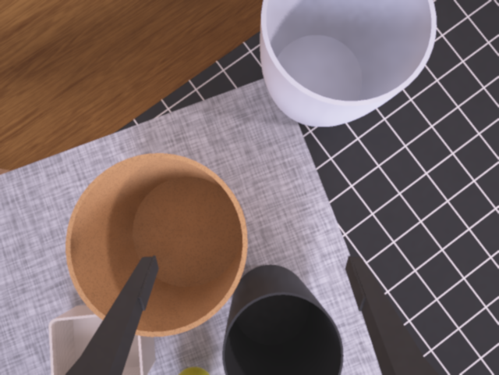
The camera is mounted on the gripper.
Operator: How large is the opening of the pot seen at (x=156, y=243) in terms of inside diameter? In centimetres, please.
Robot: 11.1
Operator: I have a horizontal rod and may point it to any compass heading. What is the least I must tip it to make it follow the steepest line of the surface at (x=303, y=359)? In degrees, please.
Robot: 89
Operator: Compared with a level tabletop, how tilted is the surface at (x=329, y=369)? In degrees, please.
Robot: 90
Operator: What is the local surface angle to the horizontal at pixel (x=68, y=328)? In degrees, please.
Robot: 90
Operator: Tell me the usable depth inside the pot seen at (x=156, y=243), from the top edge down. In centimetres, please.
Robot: 10.0
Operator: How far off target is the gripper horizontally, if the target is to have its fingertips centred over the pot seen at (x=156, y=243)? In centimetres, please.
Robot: 6.0
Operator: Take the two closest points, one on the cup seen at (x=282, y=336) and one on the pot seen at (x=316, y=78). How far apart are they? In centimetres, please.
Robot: 12.8
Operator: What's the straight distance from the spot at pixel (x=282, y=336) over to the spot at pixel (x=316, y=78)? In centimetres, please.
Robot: 25.4
